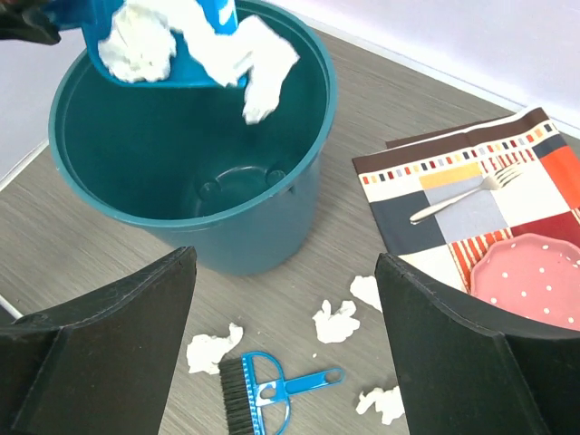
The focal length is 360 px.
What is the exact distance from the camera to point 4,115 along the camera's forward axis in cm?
60.6

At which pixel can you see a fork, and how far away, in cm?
[490,182], 54.2 cm

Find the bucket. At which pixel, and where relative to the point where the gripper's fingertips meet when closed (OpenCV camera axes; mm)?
(263,222), offset (-21, -13, 156)

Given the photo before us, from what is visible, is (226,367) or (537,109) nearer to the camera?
(226,367)

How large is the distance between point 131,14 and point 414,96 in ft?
1.64

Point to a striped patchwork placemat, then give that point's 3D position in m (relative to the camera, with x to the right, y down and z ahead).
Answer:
(453,181), at (0.252, -0.055, 0.548)

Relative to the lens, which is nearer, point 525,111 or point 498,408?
point 498,408

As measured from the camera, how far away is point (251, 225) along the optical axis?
0.29 meters

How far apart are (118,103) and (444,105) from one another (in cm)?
50.9

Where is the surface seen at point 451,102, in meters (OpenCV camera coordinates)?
(0.277, -0.197, 0.608)

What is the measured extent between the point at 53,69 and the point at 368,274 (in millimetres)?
655

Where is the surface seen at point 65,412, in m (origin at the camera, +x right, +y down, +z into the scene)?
(-0.045, 0.039, 0.070)

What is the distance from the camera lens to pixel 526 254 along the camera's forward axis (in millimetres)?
487

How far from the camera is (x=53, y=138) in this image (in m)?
0.29

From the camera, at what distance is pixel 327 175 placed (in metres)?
0.57

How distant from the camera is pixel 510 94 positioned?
601 mm

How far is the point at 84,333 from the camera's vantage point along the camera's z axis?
72mm

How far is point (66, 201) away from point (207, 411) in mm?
402

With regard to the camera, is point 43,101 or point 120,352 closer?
point 120,352

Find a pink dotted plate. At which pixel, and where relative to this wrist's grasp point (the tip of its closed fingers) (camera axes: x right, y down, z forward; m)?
(535, 281), offset (0.332, 0.069, 0.324)

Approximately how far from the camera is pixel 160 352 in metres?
0.11
